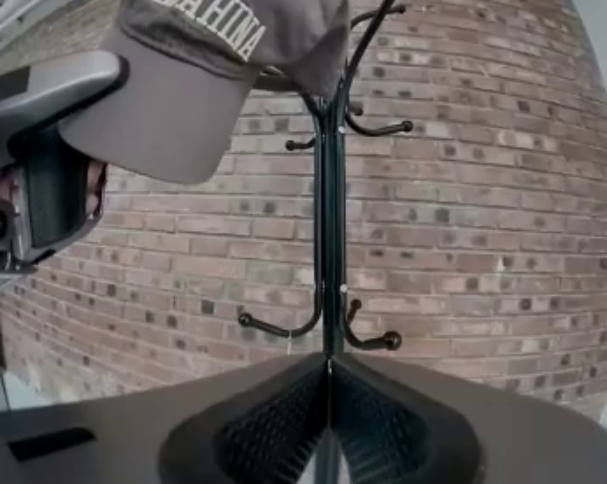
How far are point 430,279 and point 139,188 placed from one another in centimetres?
91.5

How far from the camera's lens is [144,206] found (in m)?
0.789

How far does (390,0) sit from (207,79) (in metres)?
0.301

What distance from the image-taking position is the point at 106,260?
2.686ft

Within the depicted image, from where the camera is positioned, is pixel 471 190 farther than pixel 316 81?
Yes

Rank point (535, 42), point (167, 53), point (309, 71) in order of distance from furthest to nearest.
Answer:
point (535, 42) → point (309, 71) → point (167, 53)

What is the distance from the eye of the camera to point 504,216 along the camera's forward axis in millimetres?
599

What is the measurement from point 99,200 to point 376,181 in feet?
2.005

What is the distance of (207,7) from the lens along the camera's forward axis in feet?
0.400

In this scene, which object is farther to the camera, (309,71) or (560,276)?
(560,276)

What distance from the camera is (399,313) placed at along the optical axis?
0.649 m

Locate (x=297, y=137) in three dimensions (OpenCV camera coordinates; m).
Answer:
(-0.021, -0.288, 0.702)

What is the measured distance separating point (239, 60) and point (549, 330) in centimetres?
94.1

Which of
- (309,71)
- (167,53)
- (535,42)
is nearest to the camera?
(167,53)

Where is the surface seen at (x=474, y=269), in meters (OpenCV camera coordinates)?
(0.446, 0.079, 0.614)

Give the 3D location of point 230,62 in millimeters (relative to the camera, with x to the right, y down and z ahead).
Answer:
(-52, -119, 154)

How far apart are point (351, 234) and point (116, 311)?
31.87 inches

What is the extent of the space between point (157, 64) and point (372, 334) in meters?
0.686

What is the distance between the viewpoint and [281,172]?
70.8cm

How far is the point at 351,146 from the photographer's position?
0.673 metres

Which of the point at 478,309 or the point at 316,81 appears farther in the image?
the point at 478,309

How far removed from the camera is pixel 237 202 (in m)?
0.730

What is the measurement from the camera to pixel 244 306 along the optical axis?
0.724 m
